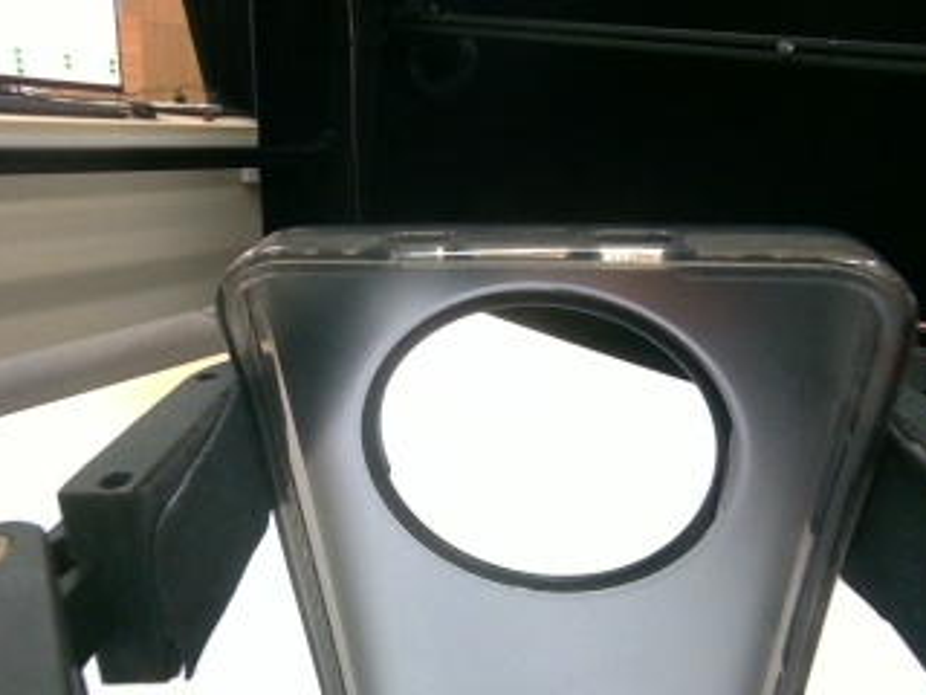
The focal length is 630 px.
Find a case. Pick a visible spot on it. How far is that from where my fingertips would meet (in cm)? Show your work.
Where the fingertips would meet: pixel (526, 383), depth: about 11.2 cm
Case: pixel (774, 308), depth: about 6.8 cm
Forward = object depth - fingertip depth = 6.8 - 11.2 = -4.4 cm
Right of the fingertips: about 2.3 cm
Down from the fingertips: about -1.1 cm
Distance = sqrt(forward^2 + right^2 + down^2) = sqrt((-4.4)^2 + 2.3^2 + (-1.1)^2) = 5.1 cm
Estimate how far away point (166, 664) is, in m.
0.066
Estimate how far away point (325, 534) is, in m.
0.085
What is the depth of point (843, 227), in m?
1.095
